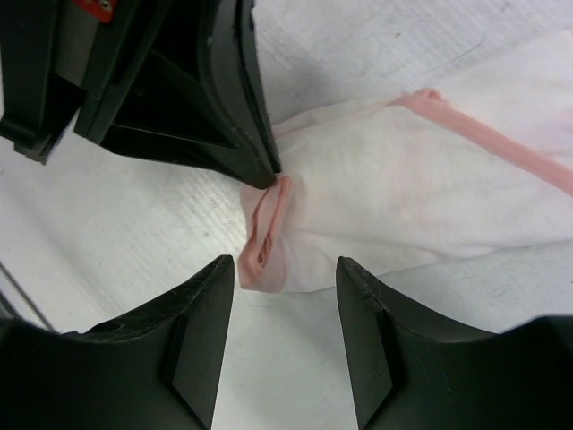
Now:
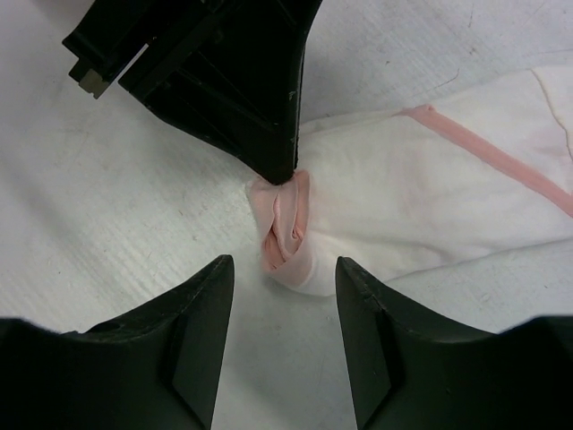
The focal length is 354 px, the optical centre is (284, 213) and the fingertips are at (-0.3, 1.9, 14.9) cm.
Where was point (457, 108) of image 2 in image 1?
[466, 88]
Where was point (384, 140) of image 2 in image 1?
[377, 133]
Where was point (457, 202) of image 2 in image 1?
[457, 197]
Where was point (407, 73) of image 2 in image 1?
[421, 44]
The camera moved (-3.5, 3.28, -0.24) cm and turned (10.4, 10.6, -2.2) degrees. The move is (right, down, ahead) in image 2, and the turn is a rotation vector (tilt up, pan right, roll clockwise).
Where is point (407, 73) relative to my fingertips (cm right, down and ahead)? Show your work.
Same point in image 1: (421, 44)
Lens distortion: small
Corrected for the turn = (421, 44) rotated by (-10.4, -10.6, 2.2) degrees = (348, 127)
Shift in x = 348 - 407 = -59 px
Pixels from centre = 348 - 284 = 64 px
Depth = (focal length · move right - pixels from centre · move ahead) / shift = (354 · (-3.5) - 64 · (-0.24)) / (-59) = (-1239 - (-15.36)) / (-59) = -1223.64 / (-59) = 20.7 cm
Right of the camera ≈ 7.3 cm
Down from the camera ≈ -8.3 cm
From the fingertips = (right, down, depth) - fingertips = (7.3, -8.3, 20.7) - (-0.3, 1.9, 14.9) = (7.6, -10.2, 5.8) cm
Between the fingers? no
